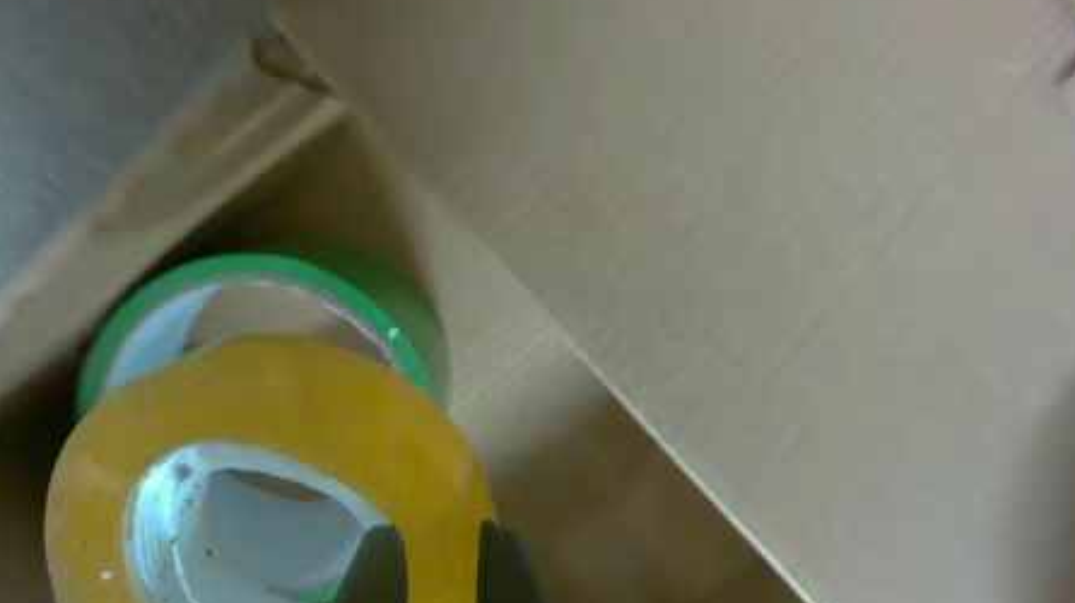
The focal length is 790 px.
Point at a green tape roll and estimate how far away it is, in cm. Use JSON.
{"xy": [312, 288], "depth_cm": 18.3}
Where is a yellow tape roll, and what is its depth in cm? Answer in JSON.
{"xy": [194, 548], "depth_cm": 11.5}
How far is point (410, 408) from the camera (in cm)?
9.8
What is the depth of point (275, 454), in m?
0.095
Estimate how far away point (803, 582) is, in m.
0.137
